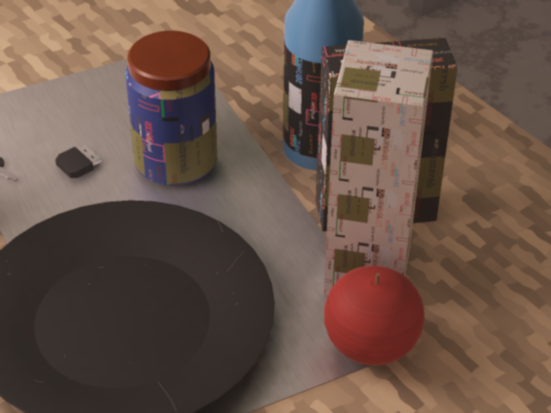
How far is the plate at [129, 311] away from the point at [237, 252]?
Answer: approximately 4.0 inches
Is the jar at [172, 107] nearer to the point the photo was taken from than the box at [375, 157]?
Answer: no
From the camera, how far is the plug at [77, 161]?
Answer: approximately 43.7 inches
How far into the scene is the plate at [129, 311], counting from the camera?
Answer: approximately 38.7 inches
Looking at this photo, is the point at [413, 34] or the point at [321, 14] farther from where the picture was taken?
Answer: the point at [413, 34]
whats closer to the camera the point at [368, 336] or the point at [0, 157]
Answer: the point at [368, 336]
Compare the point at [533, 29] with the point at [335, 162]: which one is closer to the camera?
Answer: the point at [335, 162]
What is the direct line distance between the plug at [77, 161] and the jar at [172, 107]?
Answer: approximately 5.1 inches
